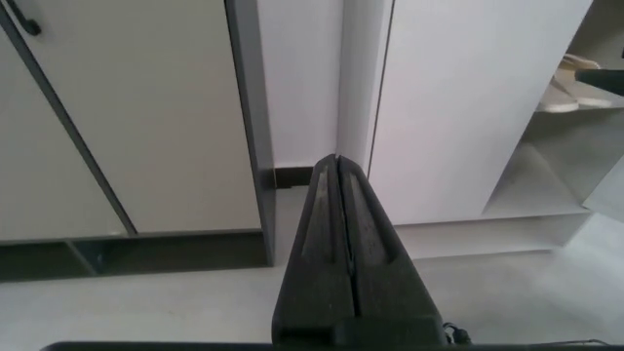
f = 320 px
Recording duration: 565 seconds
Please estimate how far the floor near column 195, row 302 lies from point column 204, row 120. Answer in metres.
About 0.390 m.
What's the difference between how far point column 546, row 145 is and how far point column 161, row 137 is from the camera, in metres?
Point column 546, row 145 is 0.268 m farther back.
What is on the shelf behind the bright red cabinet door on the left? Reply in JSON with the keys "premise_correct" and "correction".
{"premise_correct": false, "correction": "The cabinet door on the left is a pale grey or off-white, not bright red, and it is closed, so what is behind it can't be seen."}
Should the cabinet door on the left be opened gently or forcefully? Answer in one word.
Gently
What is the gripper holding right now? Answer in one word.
Nothing
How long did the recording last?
The recording lasted 565 seconds.
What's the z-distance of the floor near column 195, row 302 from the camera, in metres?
It's about 0.639 m away.
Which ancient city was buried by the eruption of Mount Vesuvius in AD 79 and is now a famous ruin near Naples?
Pompeii was buried by the eruption of Mount Vesuvius in AD 79.
